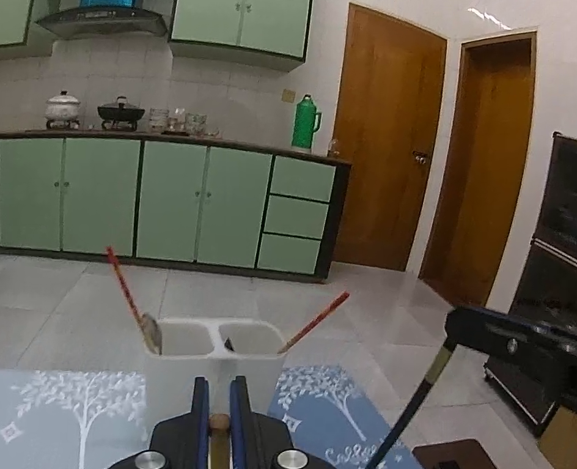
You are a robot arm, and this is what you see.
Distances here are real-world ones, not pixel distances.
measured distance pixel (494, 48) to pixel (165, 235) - 2.73 m
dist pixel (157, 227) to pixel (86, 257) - 0.49 m
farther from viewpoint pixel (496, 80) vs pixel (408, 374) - Pixel (496, 80)
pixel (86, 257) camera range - 2.02 m
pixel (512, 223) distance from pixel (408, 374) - 1.26 m
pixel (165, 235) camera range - 2.09 m
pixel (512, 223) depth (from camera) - 2.09 m
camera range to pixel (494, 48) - 2.28 m
